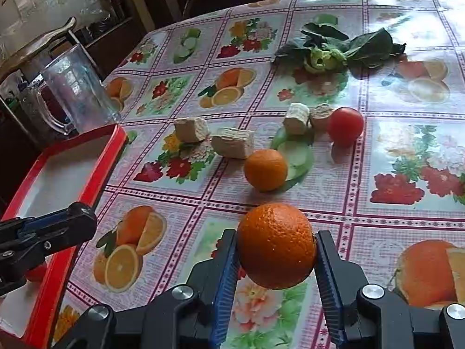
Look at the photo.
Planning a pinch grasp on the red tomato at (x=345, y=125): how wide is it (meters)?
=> About 0.031 meters across.
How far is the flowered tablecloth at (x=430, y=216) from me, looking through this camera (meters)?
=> Somewhere near 0.177 meters.
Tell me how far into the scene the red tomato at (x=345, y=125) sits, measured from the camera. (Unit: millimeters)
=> Depth: 234 millimeters.
